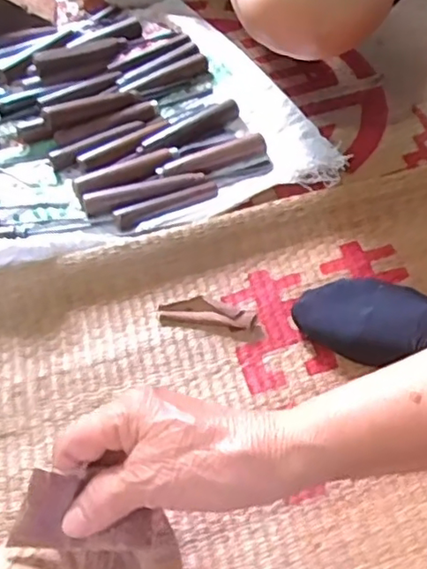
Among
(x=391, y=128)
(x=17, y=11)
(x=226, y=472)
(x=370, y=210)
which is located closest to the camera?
(x=226, y=472)

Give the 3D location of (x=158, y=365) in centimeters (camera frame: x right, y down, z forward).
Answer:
(-4.4, 6.5, 49.8)

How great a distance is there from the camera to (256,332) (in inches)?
20.14

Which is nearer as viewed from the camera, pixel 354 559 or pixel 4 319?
pixel 354 559

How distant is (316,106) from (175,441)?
46.8cm

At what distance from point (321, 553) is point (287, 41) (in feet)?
1.278

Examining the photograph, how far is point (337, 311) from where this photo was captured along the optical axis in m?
0.481

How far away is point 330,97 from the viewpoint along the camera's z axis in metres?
0.667

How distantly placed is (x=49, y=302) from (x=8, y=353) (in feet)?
0.173

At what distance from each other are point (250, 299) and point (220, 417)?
0.236 m

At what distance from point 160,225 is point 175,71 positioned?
21.2 centimetres

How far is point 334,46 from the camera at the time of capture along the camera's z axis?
496 millimetres

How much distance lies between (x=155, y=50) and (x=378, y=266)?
374 mm

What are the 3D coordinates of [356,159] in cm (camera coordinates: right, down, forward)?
(14.5, -12.7, 61.3)

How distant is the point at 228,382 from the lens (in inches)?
19.40

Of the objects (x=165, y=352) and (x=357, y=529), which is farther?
(x=165, y=352)

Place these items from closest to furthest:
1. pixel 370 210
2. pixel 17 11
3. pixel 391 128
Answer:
pixel 370 210
pixel 391 128
pixel 17 11

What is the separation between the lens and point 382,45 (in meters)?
0.711

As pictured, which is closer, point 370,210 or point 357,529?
point 357,529

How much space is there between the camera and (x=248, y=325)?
510 millimetres

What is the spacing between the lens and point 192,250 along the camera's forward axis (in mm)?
545

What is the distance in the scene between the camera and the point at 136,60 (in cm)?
69.6

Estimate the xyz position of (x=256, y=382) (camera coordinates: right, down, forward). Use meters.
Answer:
(0.034, 0.077, 0.491)
